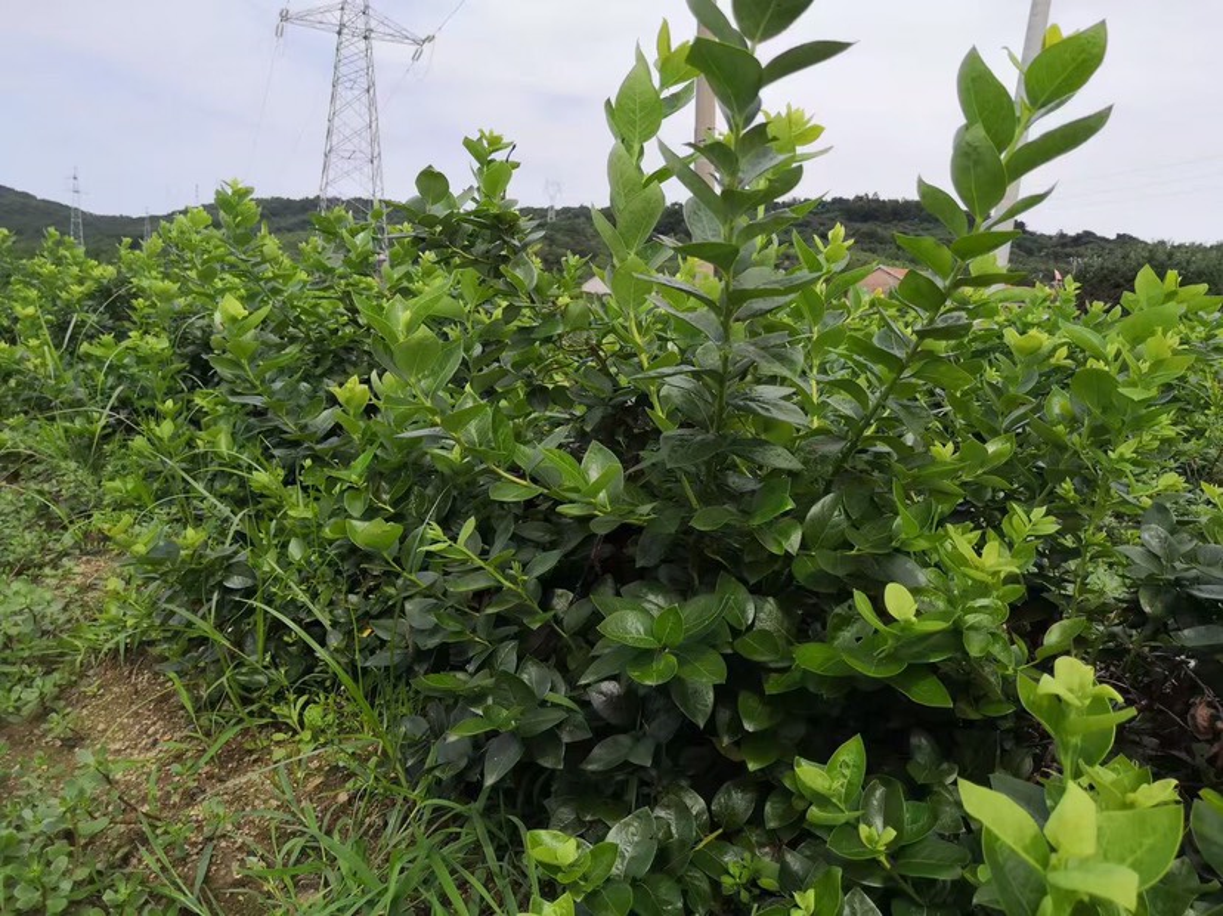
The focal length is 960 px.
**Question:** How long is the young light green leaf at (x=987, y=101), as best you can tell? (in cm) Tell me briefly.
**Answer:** It's about 6.6 cm long.

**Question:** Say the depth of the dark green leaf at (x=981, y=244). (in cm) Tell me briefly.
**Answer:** I'd estimate 64.0 cm.

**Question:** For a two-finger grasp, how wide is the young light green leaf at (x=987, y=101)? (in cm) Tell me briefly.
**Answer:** It's about 3.2 cm across.

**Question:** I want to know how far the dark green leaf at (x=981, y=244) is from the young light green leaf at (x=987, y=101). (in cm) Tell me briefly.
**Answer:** Somewhere around 9.5 cm.

